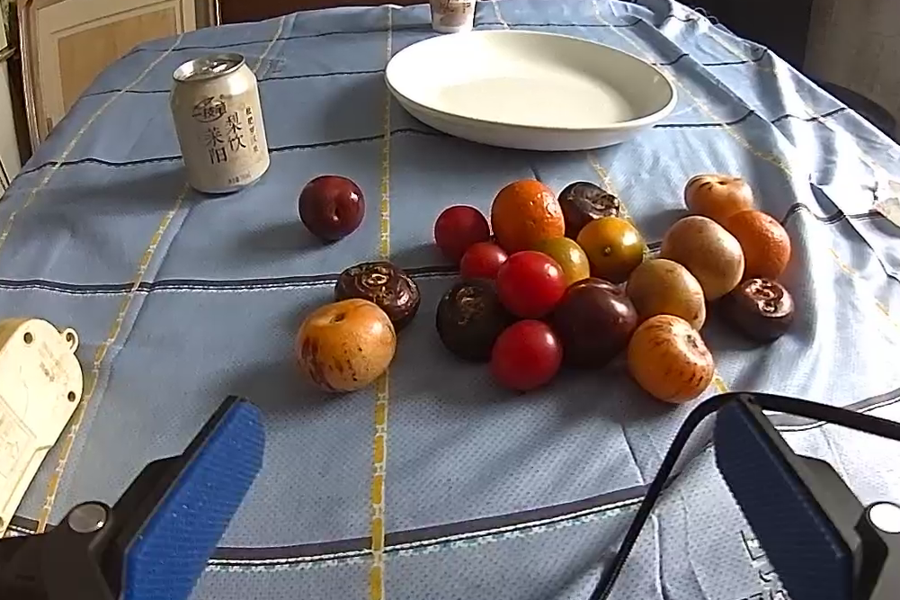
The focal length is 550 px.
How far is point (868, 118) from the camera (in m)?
1.30
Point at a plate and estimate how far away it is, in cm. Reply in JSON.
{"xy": [497, 87], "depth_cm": 51.8}
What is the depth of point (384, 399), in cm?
23.7
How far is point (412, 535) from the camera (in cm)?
17.6
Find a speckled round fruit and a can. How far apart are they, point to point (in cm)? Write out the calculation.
Speckled round fruit: at (348, 339), depth ≈ 22.3 cm
Can: at (213, 92), depth ≈ 32.3 cm
Difference across the image ≈ 18.7 cm
Depth difference = 32.3 - 22.3 = 10.0 cm
Straight-line distance = √(difference across the image² + depth difference²) = √(18.7² + 10.0²) = 21.2 cm
